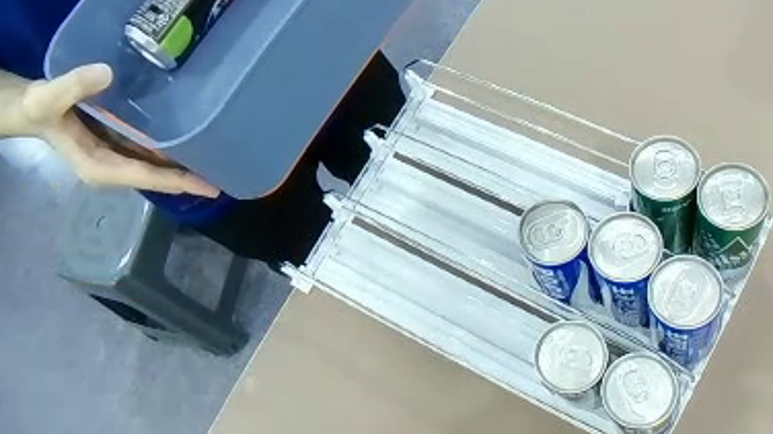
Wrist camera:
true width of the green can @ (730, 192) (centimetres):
5
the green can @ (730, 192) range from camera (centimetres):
50
